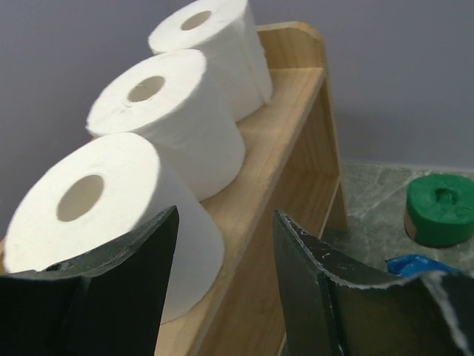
Operator: how far till the fingertips are even with the white paper towel roll @ (112, 185)
(a) 2.1 inches (b) 1.0 inches
Robot: (b) 1.0 inches
Operator: Please say if the white paper towel roll @ (112, 185) is on the left or right of the tool.
(a) right (b) left
Robot: (b) left
